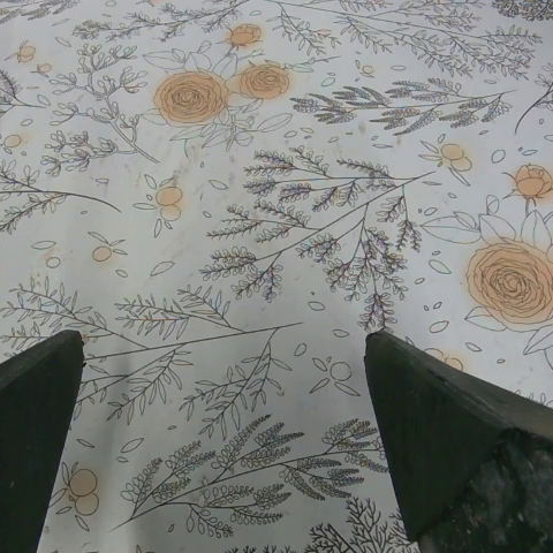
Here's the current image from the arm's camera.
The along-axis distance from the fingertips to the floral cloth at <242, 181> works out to 10.9 cm.
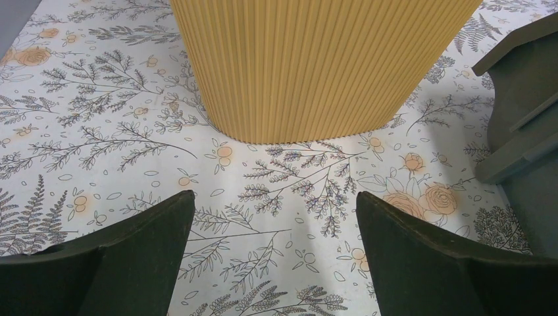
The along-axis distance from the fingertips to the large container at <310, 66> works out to 7.8 cm.
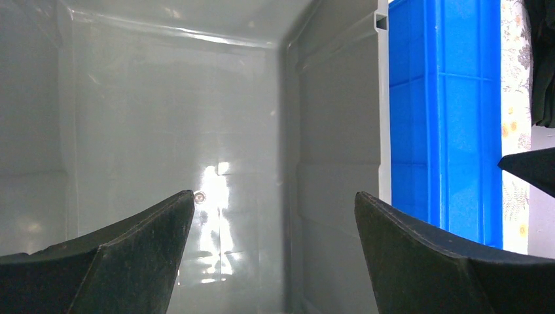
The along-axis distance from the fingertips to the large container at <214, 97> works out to 20.5 cm.
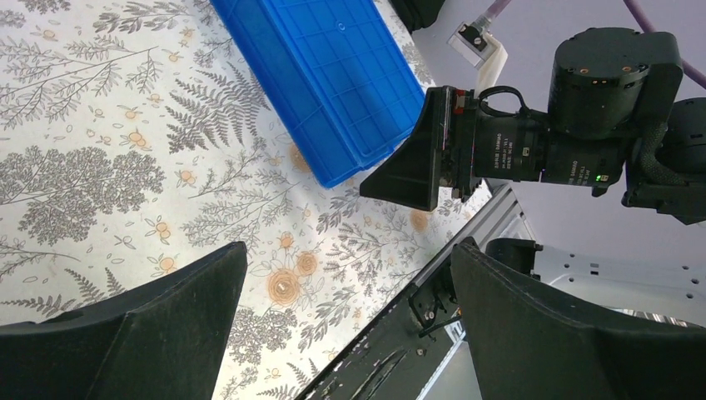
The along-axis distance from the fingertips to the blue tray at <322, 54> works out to 33.6 cm.
